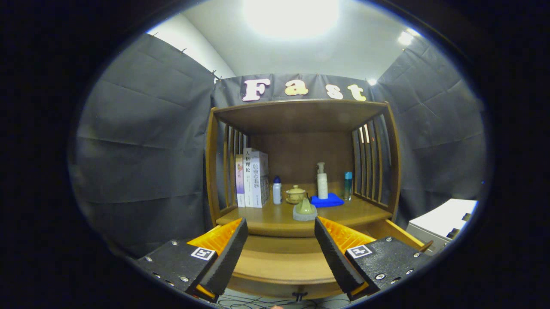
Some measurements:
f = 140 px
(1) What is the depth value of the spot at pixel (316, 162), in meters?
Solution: Around 0.667 meters.
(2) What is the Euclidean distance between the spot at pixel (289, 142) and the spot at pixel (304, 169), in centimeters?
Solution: Around 16.6 centimeters.
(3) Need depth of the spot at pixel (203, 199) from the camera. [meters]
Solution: Around 0.888 meters.
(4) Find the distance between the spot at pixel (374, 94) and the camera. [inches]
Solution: Around 44.4 inches.
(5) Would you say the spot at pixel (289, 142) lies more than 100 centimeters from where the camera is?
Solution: No.
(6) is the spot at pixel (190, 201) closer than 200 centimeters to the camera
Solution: Yes.
